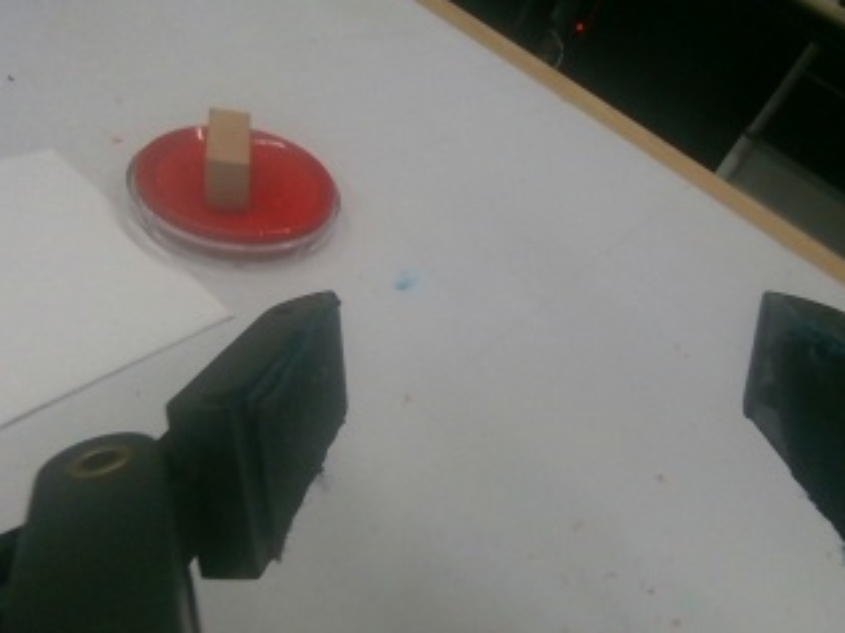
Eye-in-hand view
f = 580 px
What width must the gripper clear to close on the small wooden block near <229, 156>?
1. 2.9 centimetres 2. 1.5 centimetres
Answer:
2.
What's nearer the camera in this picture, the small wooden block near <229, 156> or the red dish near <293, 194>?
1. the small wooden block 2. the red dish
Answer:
1.
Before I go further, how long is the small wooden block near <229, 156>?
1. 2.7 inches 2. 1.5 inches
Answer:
2.
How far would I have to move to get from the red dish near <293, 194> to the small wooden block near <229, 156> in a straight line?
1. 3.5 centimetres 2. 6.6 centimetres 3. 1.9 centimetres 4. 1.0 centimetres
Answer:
1.
